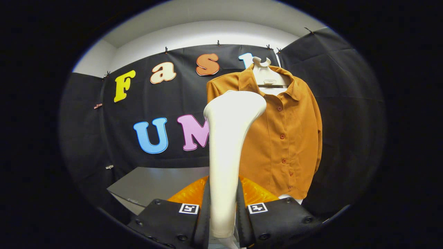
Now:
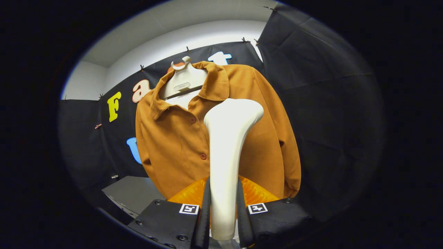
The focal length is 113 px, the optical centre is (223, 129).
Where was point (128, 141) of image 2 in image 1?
[135, 126]
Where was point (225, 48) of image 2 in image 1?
[252, 51]
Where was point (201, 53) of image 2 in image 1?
[232, 50]
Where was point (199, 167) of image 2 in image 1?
[278, 145]
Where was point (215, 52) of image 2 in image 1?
[244, 52]
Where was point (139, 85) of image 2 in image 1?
[161, 66]
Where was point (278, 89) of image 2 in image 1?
hidden
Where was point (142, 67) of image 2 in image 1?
[166, 49]
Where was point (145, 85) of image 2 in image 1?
[168, 67]
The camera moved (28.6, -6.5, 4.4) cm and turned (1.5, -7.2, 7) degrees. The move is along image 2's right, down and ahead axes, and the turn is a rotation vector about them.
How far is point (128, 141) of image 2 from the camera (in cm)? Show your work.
In image 1: (135, 126)
Lens distortion: too large to triangulate
Depth ≈ 80.4 cm
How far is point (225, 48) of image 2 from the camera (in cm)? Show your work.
In image 1: (252, 51)
Lens distortion: too large to triangulate
Depth ≈ 82.6 cm
